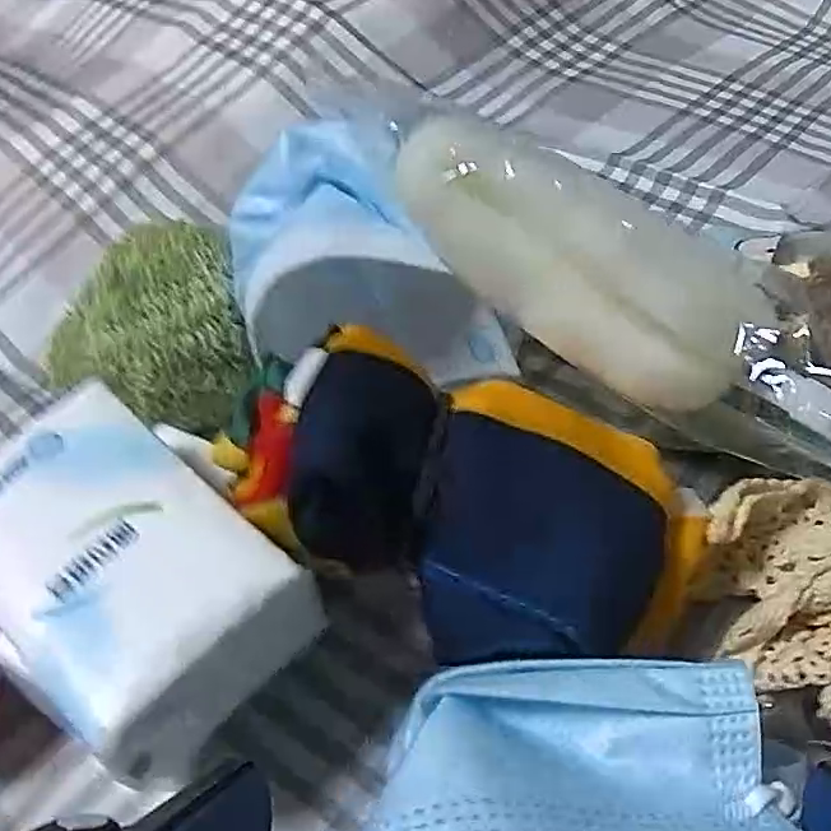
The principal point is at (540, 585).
Query: Relative to the camera, what is the 3D location of the light blue sock? Give three values in mm along the axes x right, y down, z forward.
Result: (-46, -66, 194)
Query: Give the pale wrapped roll's coordinates in the camera frame, in mm, with axes x right, y down, z forward.
Result: (8, -55, 181)
Query: The camera defines the axes x right, y down, z forward. What's the position of the blue face mask relative to it in mm?
Result: (4, 34, 125)
Query: how far is the green scrubber from the camera along each axis (x right, y down, z forward)? give three numbers in mm.
Result: (-94, -53, 214)
